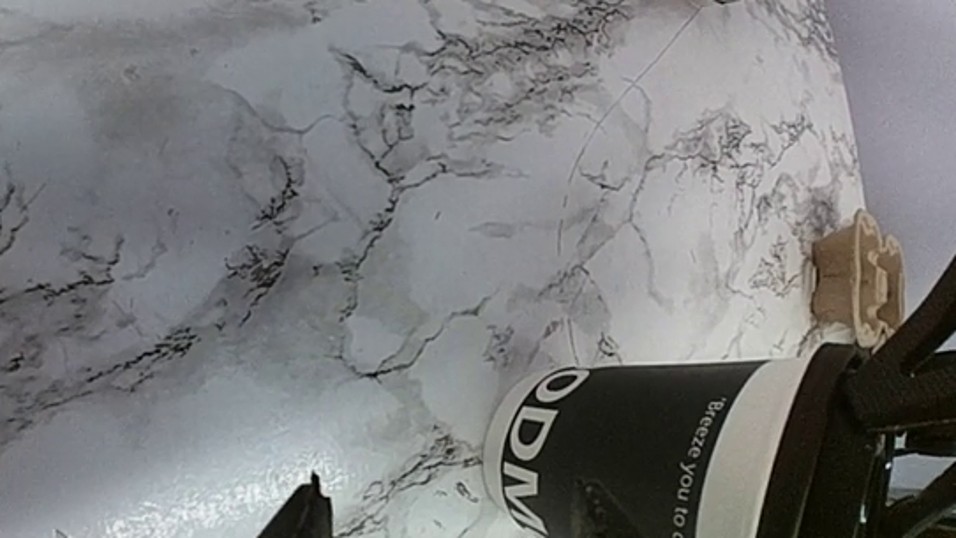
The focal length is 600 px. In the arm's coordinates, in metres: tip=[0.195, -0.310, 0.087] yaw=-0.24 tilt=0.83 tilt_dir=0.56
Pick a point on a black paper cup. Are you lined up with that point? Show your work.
Black paper cup: pixel (683, 438)
Going straight down, the gripper lands at: (278, 421)
Gap right in the image: about 0.077 m
Gap up in the image: about -0.003 m
Image right, in the arm's axes = (cos(yaw), sin(yaw)) = (cos(-0.24), sin(-0.24)) = (0.971, -0.238)
Image up, in the arm's axes = (-sin(yaw), cos(yaw)) = (0.238, 0.971)
Move = gap right * image right + gap up * image up = 0.077 * (0.971, -0.238) + (-0.003) * (0.238, 0.971) = (0.074, -0.021) m
Target = tip + move = (0.195, -0.310) + (0.074, -0.021) = (0.269, -0.331) m
Distance to move = sqrt(0.074^2 + (-0.021)^2) = 0.077 m
Lined up (within 0.02 m)? 0.077 >= 0.02, so no
